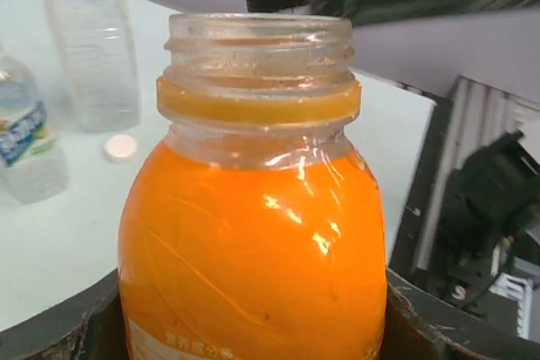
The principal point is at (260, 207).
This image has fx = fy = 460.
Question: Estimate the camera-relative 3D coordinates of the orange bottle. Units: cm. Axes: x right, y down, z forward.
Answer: (-0.1, 1.0, 8.2)

